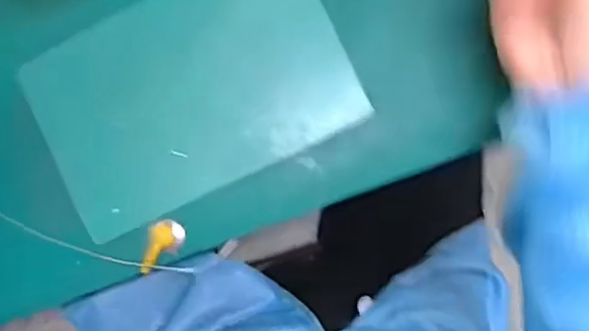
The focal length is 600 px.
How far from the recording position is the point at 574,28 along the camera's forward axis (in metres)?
0.35

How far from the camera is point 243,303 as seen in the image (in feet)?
1.85

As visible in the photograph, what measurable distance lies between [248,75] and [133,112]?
0.09m

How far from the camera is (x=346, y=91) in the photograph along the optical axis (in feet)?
1.41

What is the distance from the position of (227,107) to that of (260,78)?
32 millimetres

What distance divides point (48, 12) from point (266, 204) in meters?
0.23

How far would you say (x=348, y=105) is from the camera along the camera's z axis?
43.1 centimetres

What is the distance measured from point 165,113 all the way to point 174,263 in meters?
0.11

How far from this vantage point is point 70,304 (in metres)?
0.64

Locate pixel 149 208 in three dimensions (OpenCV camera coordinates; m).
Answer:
(-0.108, 0.031, 0.428)

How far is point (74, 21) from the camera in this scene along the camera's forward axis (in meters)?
0.47

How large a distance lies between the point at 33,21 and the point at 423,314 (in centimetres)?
40.9

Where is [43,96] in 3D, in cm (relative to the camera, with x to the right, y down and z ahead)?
(-18.6, -5.0, 42.3)

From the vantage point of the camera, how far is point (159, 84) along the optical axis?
44.1cm

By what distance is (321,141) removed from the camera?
0.43 m

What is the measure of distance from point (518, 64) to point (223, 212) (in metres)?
0.21

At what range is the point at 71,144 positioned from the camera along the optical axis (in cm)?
42.5

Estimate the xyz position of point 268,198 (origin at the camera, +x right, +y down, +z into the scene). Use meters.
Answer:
(-0.022, 0.024, 0.440)
